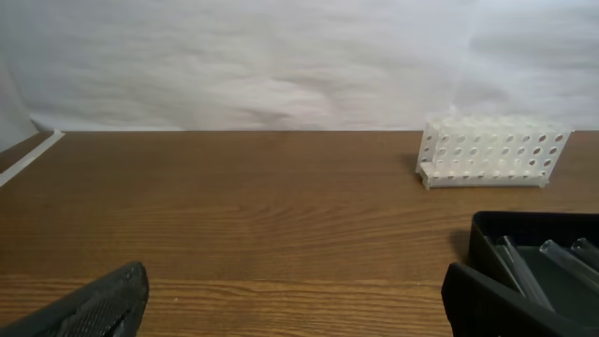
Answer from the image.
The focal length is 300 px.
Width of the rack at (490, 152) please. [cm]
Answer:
10.2 cm
